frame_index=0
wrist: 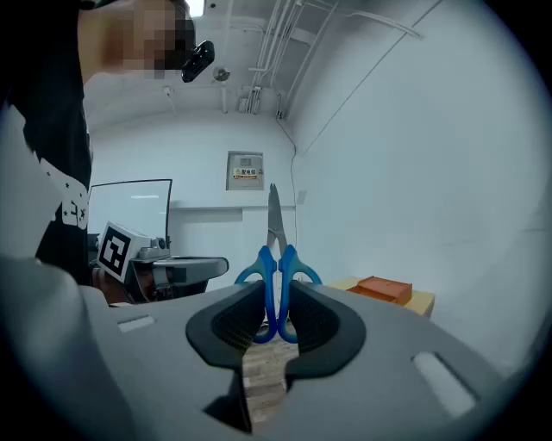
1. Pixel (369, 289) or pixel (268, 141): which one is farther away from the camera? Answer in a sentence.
In this photo, of pixel (369, 289) and pixel (268, 141), the more distant one is pixel (268, 141).
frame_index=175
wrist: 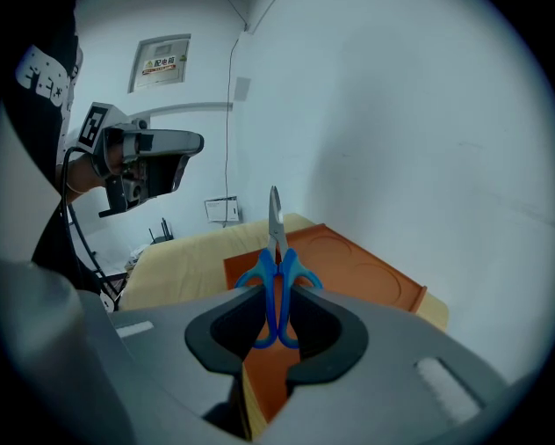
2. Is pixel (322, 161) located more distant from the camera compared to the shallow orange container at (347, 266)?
yes
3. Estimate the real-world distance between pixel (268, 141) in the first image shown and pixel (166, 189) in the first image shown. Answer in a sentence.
From pixel (268, 141) in the first image shown to pixel (166, 189) in the first image shown it is 4.8 ft.
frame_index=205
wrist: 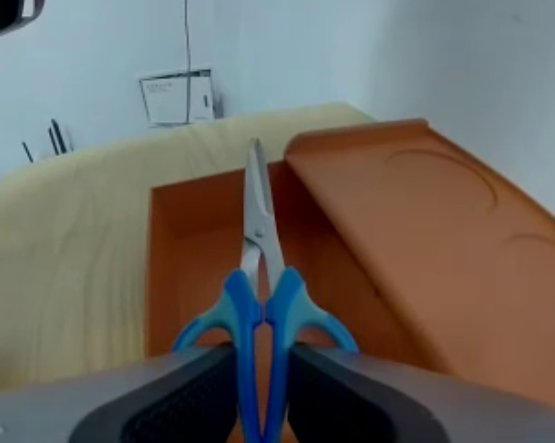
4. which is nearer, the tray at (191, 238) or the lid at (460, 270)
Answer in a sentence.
Of the tray at (191, 238) and the lid at (460, 270), the one in front from the camera's view is the lid.
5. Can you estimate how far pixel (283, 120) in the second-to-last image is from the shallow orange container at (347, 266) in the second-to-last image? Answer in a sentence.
Taking depth into account, the shallow orange container at (347, 266) in the second-to-last image and pixel (283, 120) in the second-to-last image are 2.0 ft apart.
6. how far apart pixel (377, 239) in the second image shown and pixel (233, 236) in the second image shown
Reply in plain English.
Straight-line distance, pixel (377, 239) in the second image shown to pixel (233, 236) in the second image shown: 1.4 ft.
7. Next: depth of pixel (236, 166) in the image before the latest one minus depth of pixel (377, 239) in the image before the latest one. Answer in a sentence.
Seen from the camera, pixel (236, 166) in the image before the latest one lies further off than pixel (377, 239) in the image before the latest one by about 2.8 ft.
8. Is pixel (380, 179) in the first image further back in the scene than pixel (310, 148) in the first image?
no
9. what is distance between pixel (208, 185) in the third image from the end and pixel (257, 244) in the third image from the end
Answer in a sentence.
Pixel (257, 244) in the third image from the end lies at a distance from pixel (208, 185) in the third image from the end of about 3.1 ft.
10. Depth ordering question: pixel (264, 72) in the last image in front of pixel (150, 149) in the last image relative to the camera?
no
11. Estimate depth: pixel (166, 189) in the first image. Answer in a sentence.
From where the picture was taken, pixel (166, 189) in the first image is about 3.5 ft away.
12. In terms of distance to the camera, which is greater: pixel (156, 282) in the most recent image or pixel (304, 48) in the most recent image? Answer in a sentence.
Between pixel (156, 282) in the most recent image and pixel (304, 48) in the most recent image, the one lying at greater depth is pixel (304, 48) in the most recent image.
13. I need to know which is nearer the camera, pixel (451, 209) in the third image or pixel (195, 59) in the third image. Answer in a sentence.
Of the two, pixel (451, 209) in the third image and pixel (195, 59) in the third image, the one nearest the camera is pixel (451, 209) in the third image.
